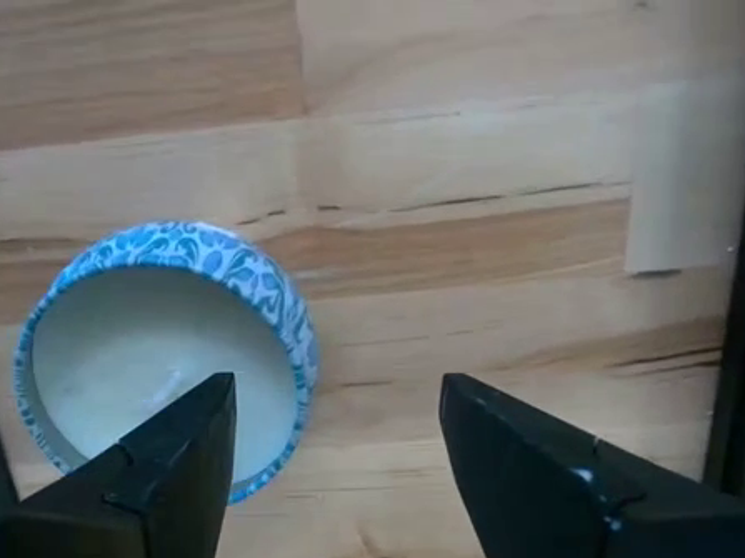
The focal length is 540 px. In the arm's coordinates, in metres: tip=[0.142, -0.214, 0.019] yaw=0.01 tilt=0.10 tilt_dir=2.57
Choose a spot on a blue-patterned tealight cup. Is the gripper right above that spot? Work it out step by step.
Blue-patterned tealight cup: at (162, 360)
Where the gripper would land: (347, 327)
Error right in the picture: about -0.040 m
Error up in the picture: about 0.004 m
Picture right, in the arm's axes = (cos(yaw), sin(yaw)) = (cos(0.01), sin(0.01)) = (1.000, 0.010)
Picture up, in the arm's axes = (-sin(yaw), cos(yaw)) = (-0.010, 1.000)
Move = error right * picture right + error up * picture up = -0.040 * (1.000, 0.010) + 0.004 * (-0.010, 1.000) = (-0.040, 0.004) m
Target = tip + move = (0.142, -0.214) + (-0.040, 0.004) = (0.102, -0.210) m
Length of the move = sqrt((-0.040)^2 + 0.004^2) = 0.040 m
Lined up (within 0.02 m)? 0.040 >= 0.02, so no
